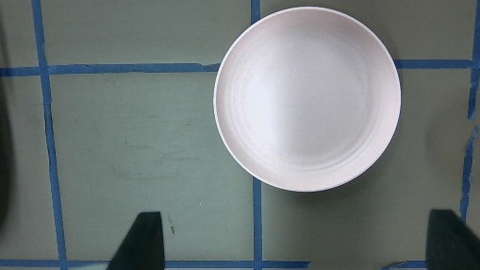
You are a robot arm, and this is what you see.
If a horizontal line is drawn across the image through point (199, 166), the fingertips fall below it.
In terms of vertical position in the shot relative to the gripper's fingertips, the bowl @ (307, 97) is further up.
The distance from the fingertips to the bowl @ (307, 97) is 0.336 metres.
